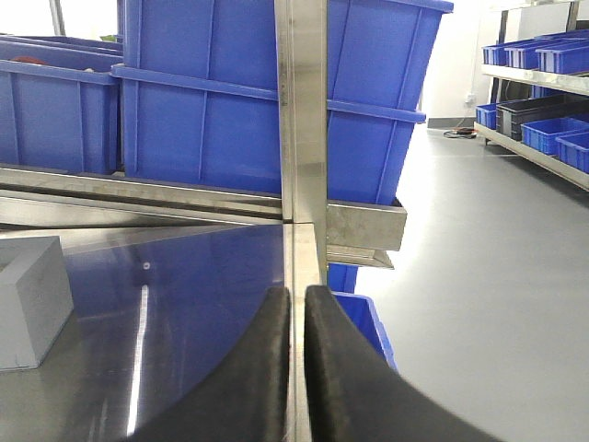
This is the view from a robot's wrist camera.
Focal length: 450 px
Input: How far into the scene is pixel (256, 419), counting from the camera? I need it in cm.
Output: 6.2 cm.
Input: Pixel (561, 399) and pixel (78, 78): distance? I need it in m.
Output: 1.472 m.
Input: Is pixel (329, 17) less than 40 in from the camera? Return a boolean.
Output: True
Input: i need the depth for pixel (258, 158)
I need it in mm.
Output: 717 mm.
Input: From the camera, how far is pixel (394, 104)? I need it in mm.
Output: 689 mm.
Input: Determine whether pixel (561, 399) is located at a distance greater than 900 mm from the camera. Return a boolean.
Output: True
